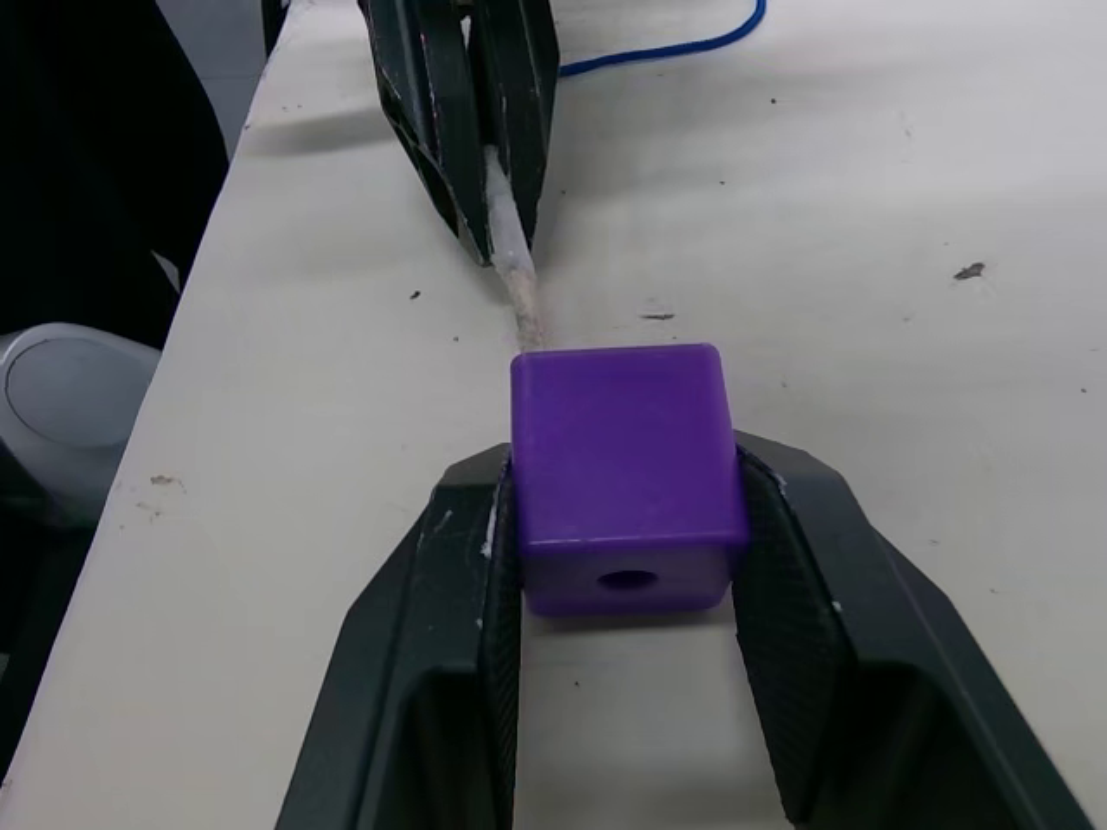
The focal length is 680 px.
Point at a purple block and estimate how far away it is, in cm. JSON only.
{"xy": [625, 457], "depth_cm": 8.1}
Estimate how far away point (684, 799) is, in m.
0.081
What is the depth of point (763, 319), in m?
0.123
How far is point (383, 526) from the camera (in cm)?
10.6
